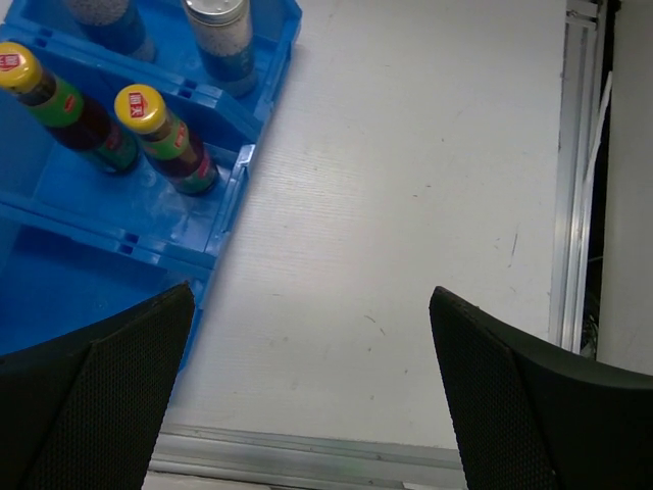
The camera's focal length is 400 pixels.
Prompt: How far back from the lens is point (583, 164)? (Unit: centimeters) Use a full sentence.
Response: From the lens, point (583, 164) is about 55.6 centimeters away.

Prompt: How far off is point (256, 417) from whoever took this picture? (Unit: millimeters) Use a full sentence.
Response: From the lens, point (256, 417) is about 455 millimeters away.

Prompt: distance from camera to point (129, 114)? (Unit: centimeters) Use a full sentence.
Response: Relative to the camera, point (129, 114) sits at a depth of 28.0 centimeters.

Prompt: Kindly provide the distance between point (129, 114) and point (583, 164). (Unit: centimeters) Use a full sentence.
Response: A straight line from point (129, 114) to point (583, 164) would be 57.2 centimeters long.

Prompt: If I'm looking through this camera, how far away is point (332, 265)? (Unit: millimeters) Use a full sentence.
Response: The depth of point (332, 265) is 481 millimeters.

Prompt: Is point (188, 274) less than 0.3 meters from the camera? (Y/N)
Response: N

